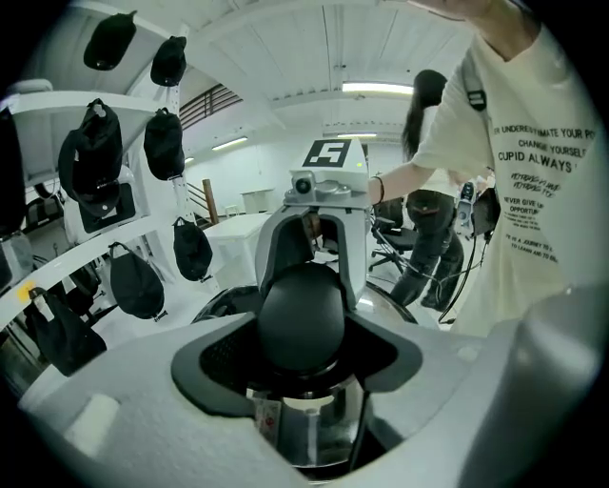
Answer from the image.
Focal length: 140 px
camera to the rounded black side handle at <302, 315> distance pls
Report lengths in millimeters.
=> 94 millimeters
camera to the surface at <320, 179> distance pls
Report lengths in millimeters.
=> 156 millimeters
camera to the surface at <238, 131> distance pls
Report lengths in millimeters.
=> 3274 millimeters
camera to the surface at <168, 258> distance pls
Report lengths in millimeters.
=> 706 millimeters
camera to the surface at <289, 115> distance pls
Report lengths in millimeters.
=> 2933 millimeters
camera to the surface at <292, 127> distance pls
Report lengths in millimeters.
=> 3357 millimeters
